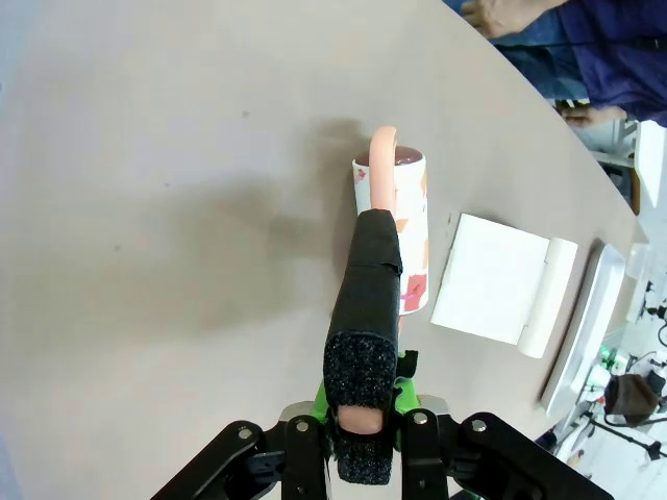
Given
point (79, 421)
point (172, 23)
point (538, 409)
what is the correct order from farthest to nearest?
point (538, 409) → point (79, 421) → point (172, 23)

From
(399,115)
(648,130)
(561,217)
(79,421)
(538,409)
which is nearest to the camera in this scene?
(79,421)

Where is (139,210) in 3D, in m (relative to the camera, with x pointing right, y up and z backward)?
(-0.098, 0.022, -0.172)

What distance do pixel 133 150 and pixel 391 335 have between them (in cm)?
14.9

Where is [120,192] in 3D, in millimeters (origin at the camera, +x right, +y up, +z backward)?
(-105, 31, -164)

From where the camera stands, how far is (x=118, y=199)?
0.541ft

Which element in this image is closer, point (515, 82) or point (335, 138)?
point (335, 138)

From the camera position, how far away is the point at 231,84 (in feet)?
0.597

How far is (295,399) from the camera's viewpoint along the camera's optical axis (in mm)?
264

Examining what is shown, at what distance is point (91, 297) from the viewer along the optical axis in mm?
167

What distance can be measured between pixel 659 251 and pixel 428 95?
381.6cm

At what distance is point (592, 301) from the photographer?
0.677 meters

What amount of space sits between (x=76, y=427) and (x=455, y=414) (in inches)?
15.77

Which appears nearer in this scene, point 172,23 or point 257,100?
point 172,23

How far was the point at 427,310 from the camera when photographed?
32.3 centimetres

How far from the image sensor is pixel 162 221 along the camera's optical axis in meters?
0.181

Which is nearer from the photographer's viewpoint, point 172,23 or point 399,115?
point 172,23

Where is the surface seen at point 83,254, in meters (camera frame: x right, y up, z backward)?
(-0.125, 0.000, -0.161)

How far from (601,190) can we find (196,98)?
0.679 metres

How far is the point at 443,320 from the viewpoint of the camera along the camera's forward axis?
32.4 centimetres

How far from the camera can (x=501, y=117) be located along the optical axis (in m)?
0.321

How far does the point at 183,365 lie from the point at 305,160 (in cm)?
14.2

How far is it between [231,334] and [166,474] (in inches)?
4.67
